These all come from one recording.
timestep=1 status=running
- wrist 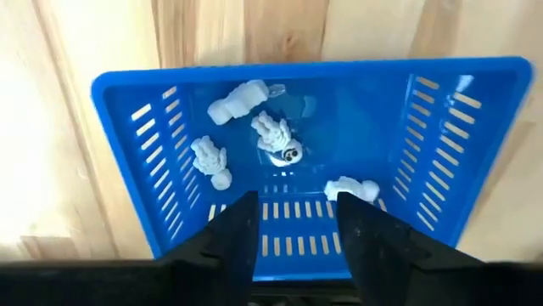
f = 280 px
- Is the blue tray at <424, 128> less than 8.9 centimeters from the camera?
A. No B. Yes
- A. No
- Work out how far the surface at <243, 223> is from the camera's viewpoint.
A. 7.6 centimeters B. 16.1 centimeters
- A. 7.6 centimeters
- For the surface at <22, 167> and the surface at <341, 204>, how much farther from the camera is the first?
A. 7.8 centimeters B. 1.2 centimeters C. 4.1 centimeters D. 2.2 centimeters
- A. 7.8 centimeters
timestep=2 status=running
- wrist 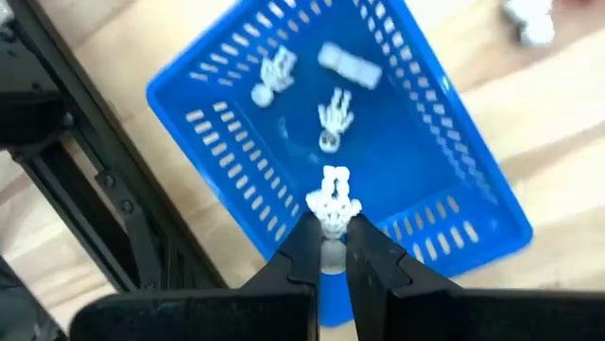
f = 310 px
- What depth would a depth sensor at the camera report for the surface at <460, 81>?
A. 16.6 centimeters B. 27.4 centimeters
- A. 16.6 centimeters
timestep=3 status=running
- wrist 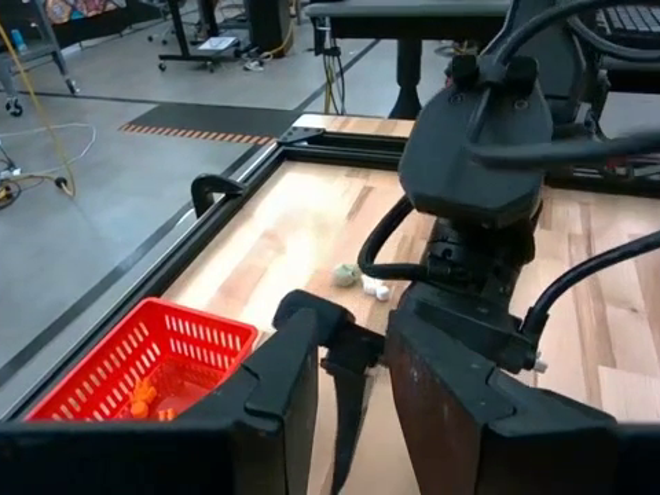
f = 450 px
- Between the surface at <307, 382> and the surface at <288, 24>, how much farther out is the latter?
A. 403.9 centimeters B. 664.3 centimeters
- A. 403.9 centimeters
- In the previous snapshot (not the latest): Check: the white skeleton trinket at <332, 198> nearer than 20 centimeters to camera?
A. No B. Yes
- B. Yes
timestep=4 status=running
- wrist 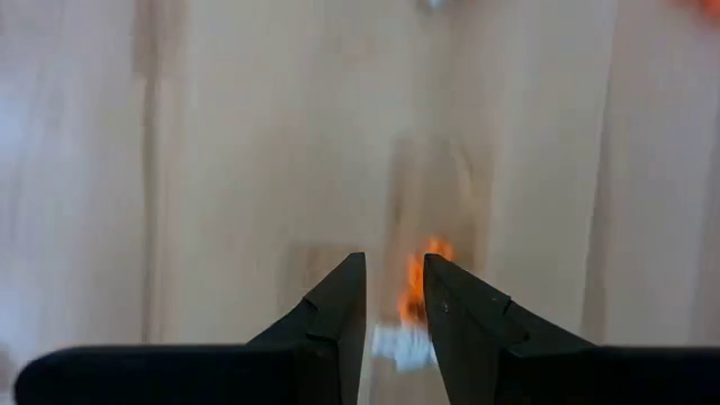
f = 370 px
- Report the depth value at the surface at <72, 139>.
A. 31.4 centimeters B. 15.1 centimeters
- B. 15.1 centimeters
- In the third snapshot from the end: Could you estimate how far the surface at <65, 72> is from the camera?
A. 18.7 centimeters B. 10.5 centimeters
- A. 18.7 centimeters
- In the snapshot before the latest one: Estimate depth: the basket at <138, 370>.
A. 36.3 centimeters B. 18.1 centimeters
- A. 36.3 centimeters
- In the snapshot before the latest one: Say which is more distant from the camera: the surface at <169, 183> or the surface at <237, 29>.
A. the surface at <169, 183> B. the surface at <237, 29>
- B. the surface at <237, 29>
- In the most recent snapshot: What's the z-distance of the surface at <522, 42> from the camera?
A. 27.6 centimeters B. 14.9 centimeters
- B. 14.9 centimeters
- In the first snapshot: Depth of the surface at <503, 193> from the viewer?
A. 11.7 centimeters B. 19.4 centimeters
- B. 19.4 centimeters
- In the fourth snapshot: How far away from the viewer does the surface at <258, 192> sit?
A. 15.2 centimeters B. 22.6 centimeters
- A. 15.2 centimeters
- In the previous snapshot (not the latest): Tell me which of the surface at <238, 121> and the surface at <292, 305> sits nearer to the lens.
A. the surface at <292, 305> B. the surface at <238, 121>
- A. the surface at <292, 305>
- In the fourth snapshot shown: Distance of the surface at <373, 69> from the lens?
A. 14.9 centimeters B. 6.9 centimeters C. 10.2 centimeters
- A. 14.9 centimeters
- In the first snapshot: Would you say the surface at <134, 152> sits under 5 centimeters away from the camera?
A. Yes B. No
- B. No
